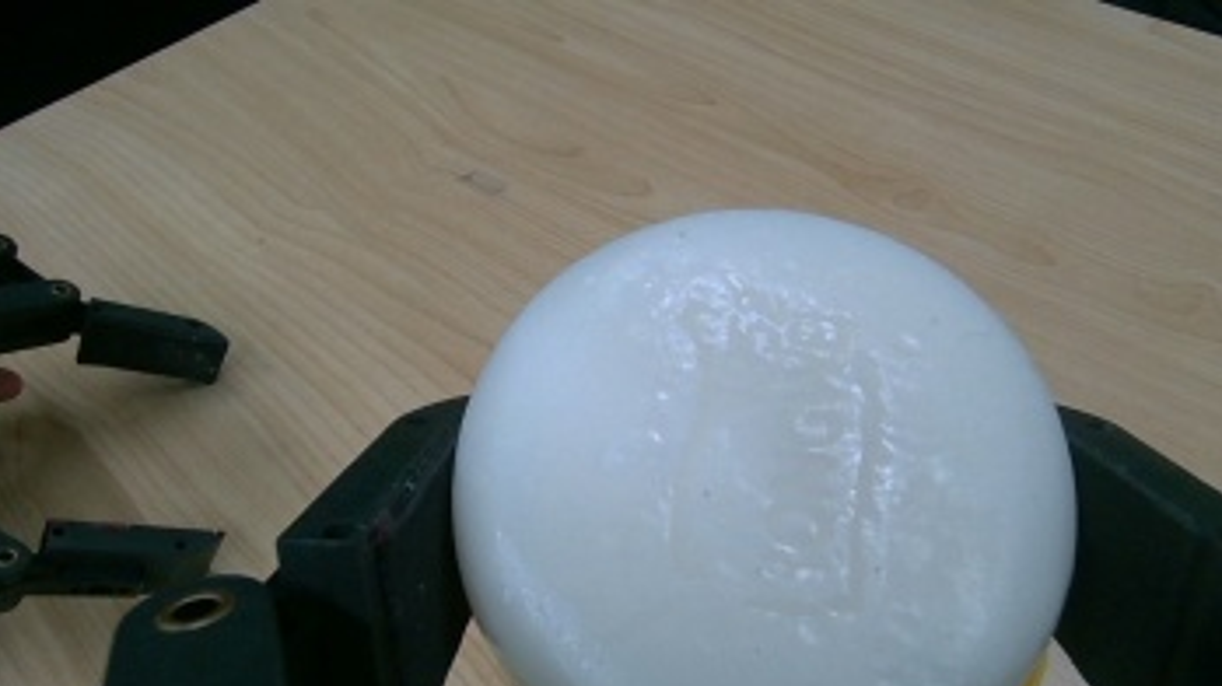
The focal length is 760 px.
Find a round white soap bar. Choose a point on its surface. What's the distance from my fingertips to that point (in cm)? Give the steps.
Where the fingertips would meet: pixel (741, 464), depth: about 11.2 cm
Round white soap bar: pixel (768, 488), depth: about 7.3 cm
Ahead = object depth - fingertip depth = 7.3 - 11.2 = -3.9 cm
Right of the fingertips: about 0.0 cm
Down from the fingertips: about 0.0 cm
Distance = sqrt(ahead^2 + right^2 + down^2) = sqrt((-3.9)^2 + 0.0^2 + 0.0^2) = 3.9 cm
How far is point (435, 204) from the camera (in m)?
0.31
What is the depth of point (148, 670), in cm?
5.7
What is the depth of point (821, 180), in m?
0.31
